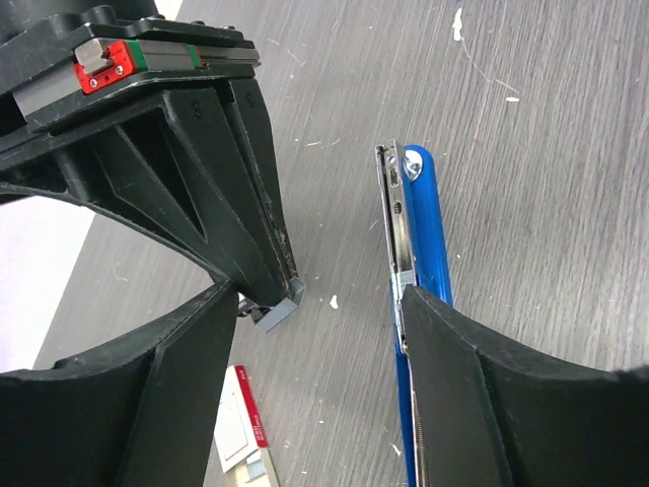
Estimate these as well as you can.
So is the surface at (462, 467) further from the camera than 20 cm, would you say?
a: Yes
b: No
b
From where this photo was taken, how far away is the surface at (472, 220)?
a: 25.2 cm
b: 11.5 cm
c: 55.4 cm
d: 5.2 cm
a
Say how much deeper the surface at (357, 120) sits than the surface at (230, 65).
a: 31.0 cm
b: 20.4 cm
b
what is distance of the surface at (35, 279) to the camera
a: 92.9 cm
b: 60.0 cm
b
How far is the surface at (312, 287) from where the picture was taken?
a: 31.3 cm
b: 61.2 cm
a
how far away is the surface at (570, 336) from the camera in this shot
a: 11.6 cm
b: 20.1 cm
b
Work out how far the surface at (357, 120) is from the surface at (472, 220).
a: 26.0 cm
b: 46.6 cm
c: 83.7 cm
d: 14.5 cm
d
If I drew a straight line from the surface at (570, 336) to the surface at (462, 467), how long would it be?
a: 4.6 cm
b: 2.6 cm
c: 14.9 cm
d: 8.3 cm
c
